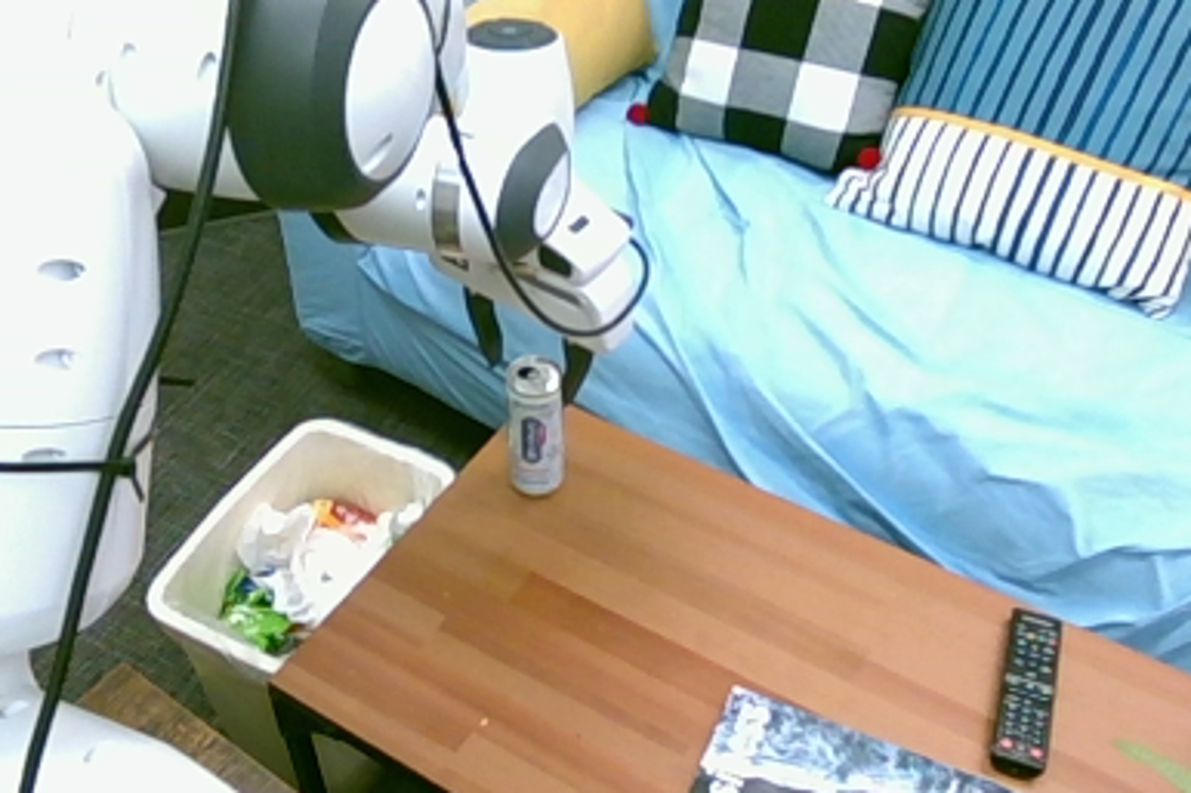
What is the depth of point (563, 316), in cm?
99.7
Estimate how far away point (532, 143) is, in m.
0.82
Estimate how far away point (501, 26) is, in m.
0.85
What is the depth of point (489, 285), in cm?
104.0
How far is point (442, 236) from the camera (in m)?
0.83
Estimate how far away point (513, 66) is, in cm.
82.9
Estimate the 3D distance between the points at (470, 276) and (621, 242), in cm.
16.1
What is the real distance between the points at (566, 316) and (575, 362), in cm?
5.8
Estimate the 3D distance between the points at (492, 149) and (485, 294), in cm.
26.0
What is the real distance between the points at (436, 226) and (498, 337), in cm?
28.8
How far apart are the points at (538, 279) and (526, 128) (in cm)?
18.2
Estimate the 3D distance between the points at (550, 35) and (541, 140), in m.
0.08
